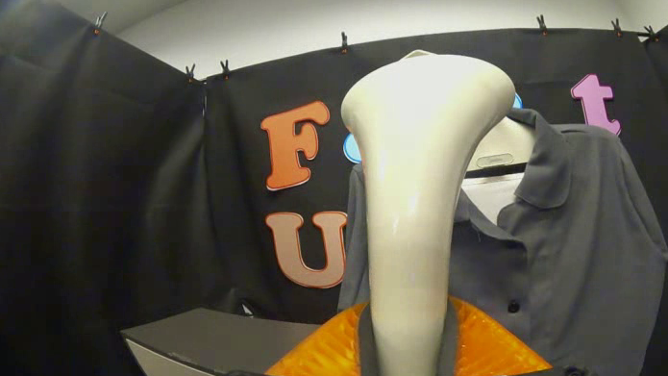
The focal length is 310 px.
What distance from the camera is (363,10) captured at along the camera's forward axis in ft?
5.112

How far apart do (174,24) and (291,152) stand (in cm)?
196.0

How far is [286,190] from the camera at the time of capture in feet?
3.586

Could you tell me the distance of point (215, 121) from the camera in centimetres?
120.8

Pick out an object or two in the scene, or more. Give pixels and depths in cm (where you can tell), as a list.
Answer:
- black cloth wall (102, 196)
- garment steamer (414, 196): 11.3 cm
- dark grey shirt (573, 244): 28.7 cm
- flat grey desk (208, 340): 56.5 cm

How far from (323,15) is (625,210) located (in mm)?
1887

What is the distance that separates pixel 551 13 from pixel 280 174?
1.943 meters

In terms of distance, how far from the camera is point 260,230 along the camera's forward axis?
3.709 ft

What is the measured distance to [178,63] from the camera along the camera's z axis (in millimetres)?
1833

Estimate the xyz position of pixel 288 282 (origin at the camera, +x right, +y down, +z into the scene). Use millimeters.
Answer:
(-185, 404, 1113)

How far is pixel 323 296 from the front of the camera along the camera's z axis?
3.500 ft

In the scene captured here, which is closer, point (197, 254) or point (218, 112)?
point (197, 254)

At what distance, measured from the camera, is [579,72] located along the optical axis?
0.766 m

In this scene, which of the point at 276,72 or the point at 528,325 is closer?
the point at 528,325

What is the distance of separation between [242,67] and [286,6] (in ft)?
2.867

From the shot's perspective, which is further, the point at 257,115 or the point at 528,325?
the point at 257,115

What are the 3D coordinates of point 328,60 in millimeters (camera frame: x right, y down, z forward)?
(-43, -546, 1080)

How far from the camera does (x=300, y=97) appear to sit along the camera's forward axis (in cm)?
109.9
